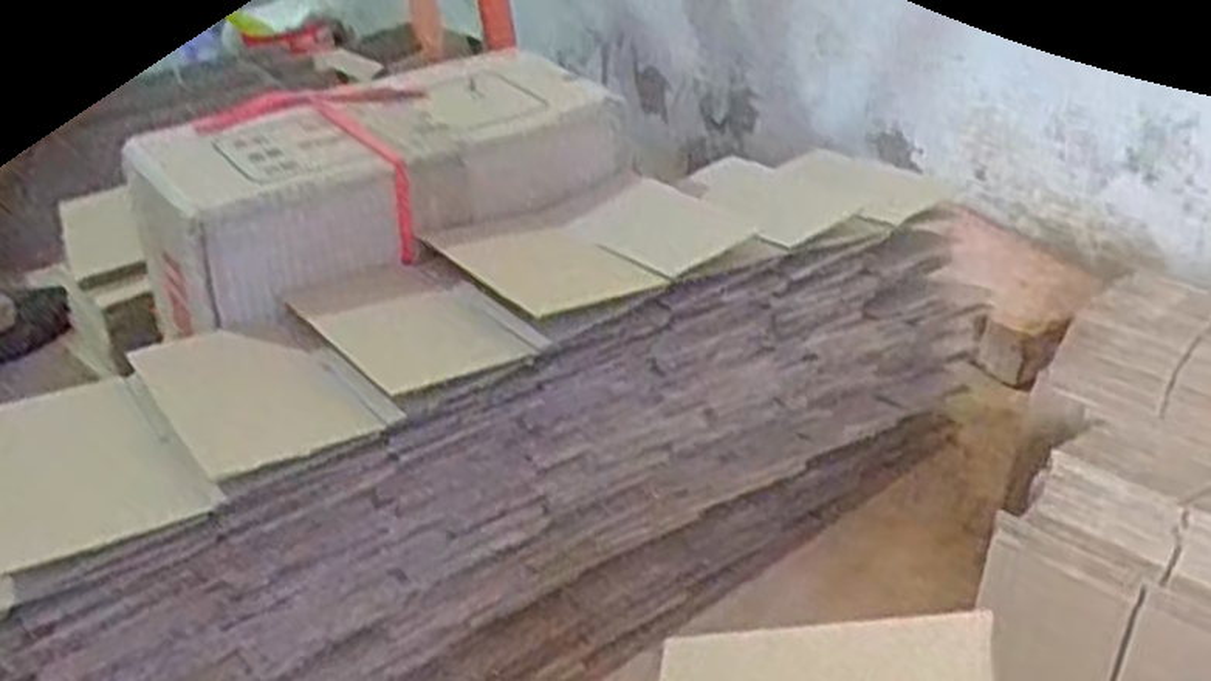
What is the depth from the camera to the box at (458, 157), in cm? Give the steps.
Opposite edges: (142, 242), (626, 127)
Real size parallel to the image plane ≈ 29.9 cm
Apparent size = √((626 − 142)² + (242 − 127)²) = 497 px
Focal length ≈ 1160 px
Distance = focal length × real size ÷ apparent size = 1160 × 29.9 ÷ 497 = 69.8 cm
